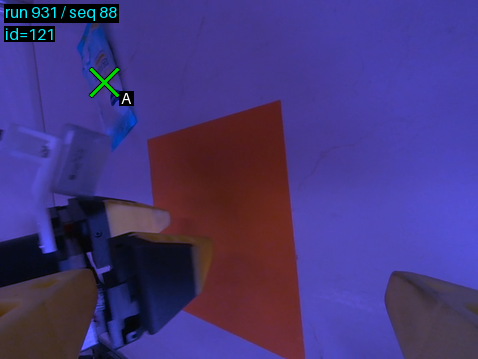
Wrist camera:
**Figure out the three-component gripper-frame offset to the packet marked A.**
The move is 18.2 cm to the left, 1.3 cm up and 33.3 cm forward.

